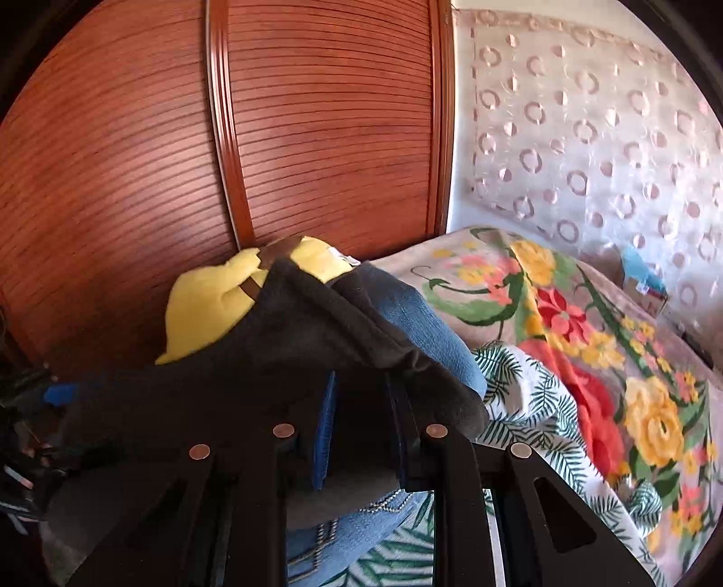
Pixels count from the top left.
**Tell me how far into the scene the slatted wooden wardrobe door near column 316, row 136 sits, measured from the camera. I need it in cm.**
59.0

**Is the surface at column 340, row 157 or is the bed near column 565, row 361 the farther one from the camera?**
surface at column 340, row 157

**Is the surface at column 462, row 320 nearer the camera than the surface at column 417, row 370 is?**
No.

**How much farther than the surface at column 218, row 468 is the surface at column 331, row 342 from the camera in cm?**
7.5

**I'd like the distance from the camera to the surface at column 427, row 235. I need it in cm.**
108.5

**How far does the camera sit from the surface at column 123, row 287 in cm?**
48.3

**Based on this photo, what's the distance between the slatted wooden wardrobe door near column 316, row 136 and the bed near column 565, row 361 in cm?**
81.8

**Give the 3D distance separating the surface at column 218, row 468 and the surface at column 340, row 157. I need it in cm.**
75.1

